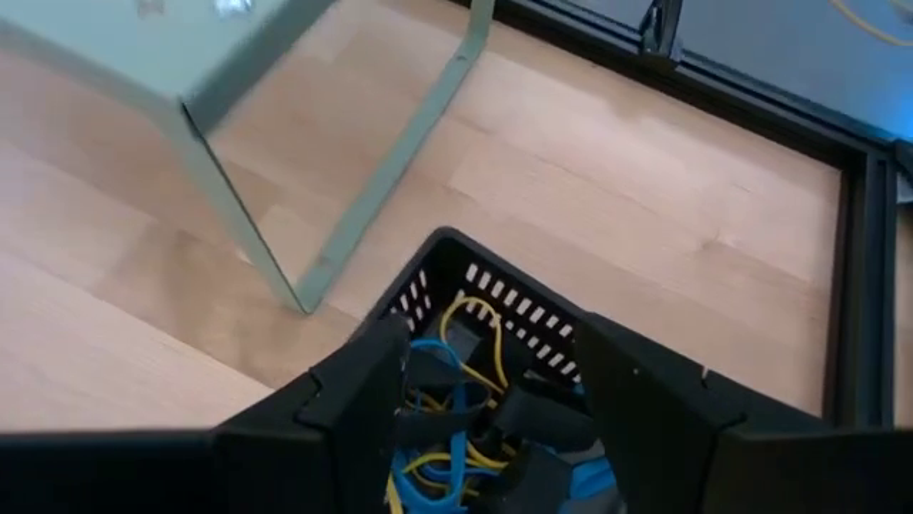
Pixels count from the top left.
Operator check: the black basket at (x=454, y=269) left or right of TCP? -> left
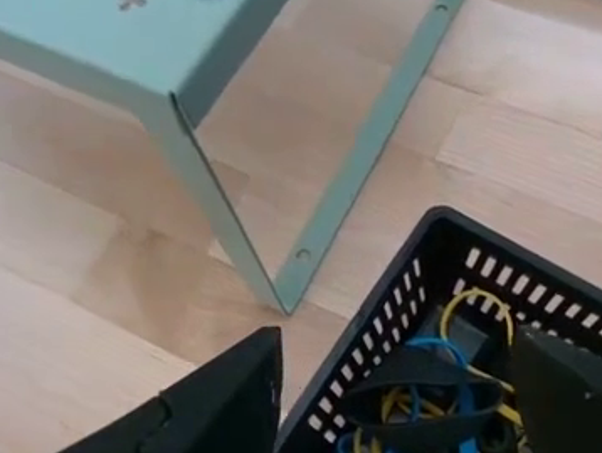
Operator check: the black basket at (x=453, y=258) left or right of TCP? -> right
